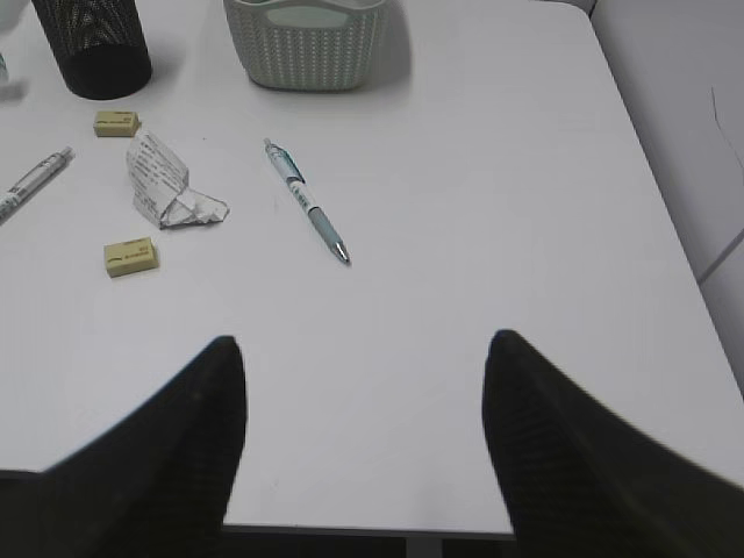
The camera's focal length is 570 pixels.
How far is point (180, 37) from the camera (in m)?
0.583
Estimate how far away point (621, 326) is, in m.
0.406
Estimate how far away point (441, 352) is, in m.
0.382
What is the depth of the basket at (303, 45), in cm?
50.2
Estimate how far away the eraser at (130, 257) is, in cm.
40.5
